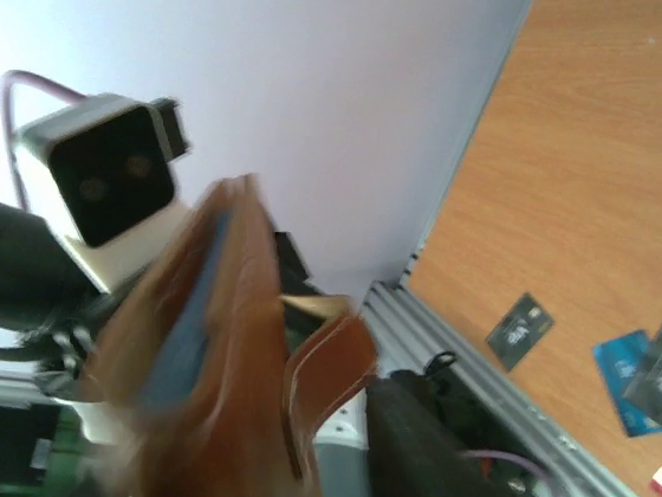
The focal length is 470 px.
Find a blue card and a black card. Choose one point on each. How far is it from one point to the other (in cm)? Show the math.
Blue card: pixel (618, 355), depth ≈ 43.6 cm
Black card: pixel (524, 326), depth ≈ 53.8 cm
Gap across the image ≈ 3.8 cm
Depth gap = 53.8 − 43.6 = 10.2 cm
Total distance = √(gap across the image² + depth gap²) = √(3.8² + 10.2²) = 10.9 cm
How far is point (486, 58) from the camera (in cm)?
73.0
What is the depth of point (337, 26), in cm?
65.1
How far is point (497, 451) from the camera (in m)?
0.069
